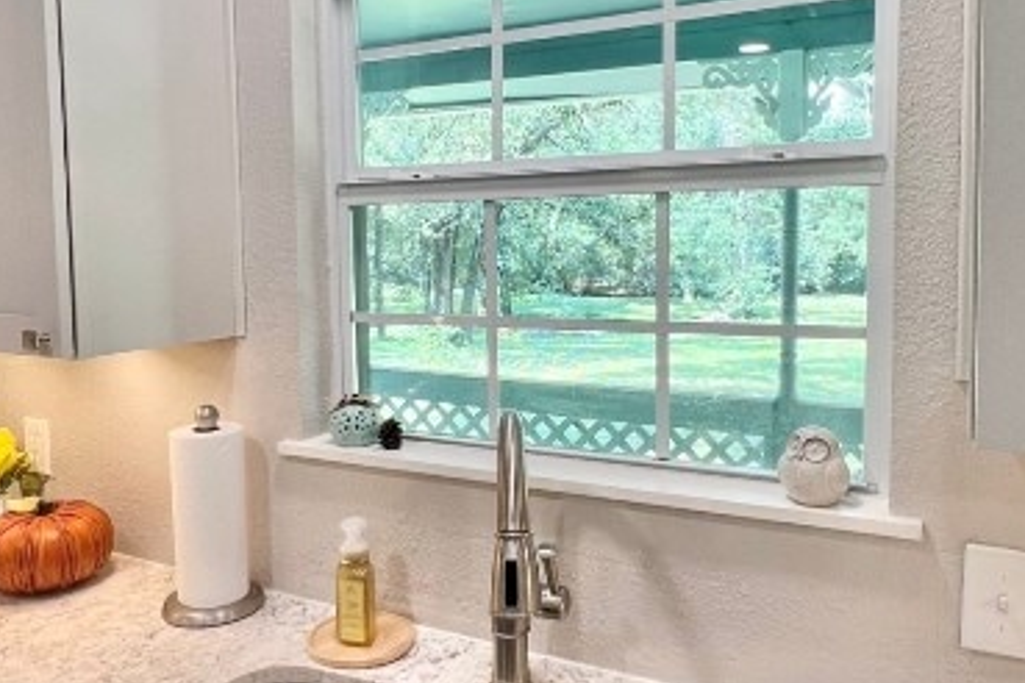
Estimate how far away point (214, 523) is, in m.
1.311
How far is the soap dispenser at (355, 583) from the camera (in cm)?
121.7
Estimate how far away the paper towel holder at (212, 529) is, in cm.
132.5
